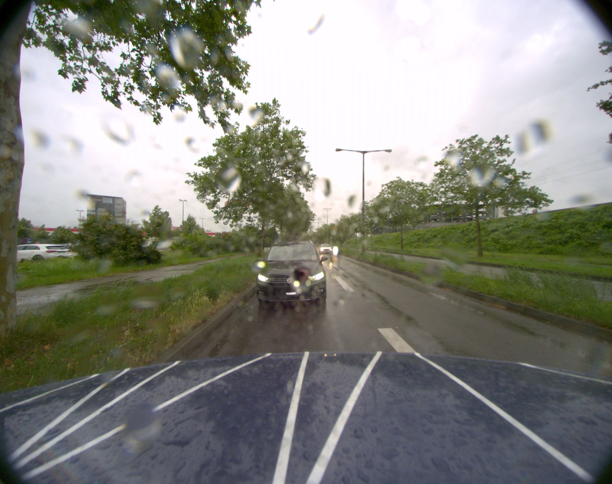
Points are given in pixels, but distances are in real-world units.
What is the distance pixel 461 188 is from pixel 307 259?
21.9m

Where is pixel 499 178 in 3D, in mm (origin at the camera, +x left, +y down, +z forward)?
(-14413, -4932, 16096)

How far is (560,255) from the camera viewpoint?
69.1 feet

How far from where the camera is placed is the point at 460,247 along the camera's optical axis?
35.2 m

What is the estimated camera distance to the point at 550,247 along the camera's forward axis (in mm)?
22425

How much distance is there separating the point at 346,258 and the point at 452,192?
443 inches

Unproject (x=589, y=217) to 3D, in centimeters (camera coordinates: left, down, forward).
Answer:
(-3053, -293, 2327)

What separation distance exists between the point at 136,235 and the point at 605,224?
4024 cm

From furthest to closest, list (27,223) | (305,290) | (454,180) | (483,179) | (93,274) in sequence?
(27,223)
(454,180)
(483,179)
(93,274)
(305,290)

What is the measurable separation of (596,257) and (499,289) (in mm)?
22784

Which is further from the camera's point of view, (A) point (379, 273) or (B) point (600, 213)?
(B) point (600, 213)

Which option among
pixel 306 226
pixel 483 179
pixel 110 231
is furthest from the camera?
pixel 306 226

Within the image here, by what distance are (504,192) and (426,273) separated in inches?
529

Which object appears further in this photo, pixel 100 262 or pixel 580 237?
pixel 580 237

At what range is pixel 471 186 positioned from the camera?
18.4 m

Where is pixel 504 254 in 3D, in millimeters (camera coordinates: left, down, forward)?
(-22138, 1123, 24055)

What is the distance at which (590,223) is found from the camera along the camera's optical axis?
21.9 meters

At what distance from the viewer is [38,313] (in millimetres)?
3191

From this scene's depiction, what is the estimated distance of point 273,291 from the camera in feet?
16.2

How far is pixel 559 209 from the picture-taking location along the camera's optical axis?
30249 millimetres

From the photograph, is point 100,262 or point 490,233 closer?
point 100,262

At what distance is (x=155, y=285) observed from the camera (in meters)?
8.77

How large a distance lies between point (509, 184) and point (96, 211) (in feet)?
92.8
